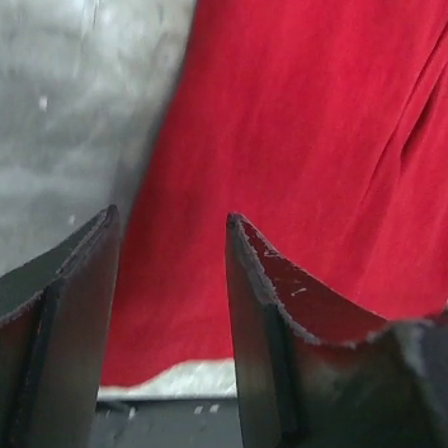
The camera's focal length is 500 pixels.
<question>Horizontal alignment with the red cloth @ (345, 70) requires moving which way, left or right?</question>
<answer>The answer is right.</answer>
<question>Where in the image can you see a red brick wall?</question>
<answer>No red brick wall in view, so I can't say.</answer>
